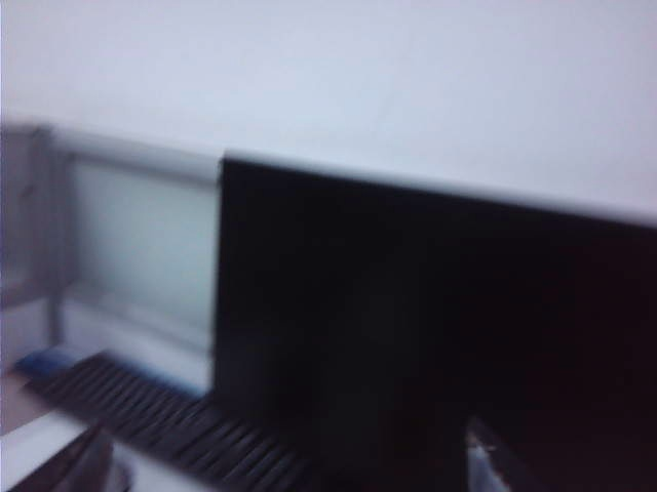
Q: What distance separates point <295, 287> from point <528, 334> in inches?
A: 8.8
Q: distance from camera to point <161, 277> in inches?
A: 28.8
Q: Determine the distance from point <476, 75> to point <314, 268>. Answer in inches.
A: 9.7
Q: Depth of point <528, 334> from the viewer in inches?
A: 14.0
Q: Estimate the depth separation of point <137, 342> relative to point <379, 140>. Answer in inches.
A: 10.6
Q: How far away from the viewer does point <314, 268> sit in inches?
A: 17.9
Q: In this picture, how far from the camera is point <295, 287> in inches?
A: 18.6
Q: I want to know how far point <379, 140> is from point <137, 342>. Answer in inches.
A: 21.4
